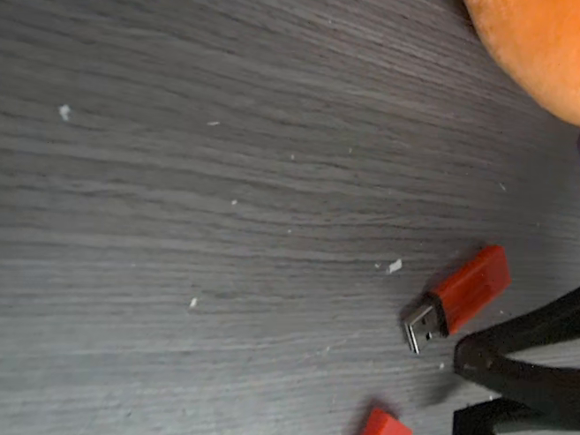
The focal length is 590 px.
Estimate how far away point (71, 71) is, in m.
0.139
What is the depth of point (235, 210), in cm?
16.7
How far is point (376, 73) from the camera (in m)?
0.196
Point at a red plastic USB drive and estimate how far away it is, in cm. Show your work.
Position in the image: (457, 297)
Edges: (404, 339), (507, 259)
Size in pixels = sqrt((507 - 404)^2 + (339 - 259)^2) = 130 px
Physical size ≈ 5.1 cm
Depth = focal length * physical size / size in pixels = 590 * 5.1 / 130 = 23.1 cm
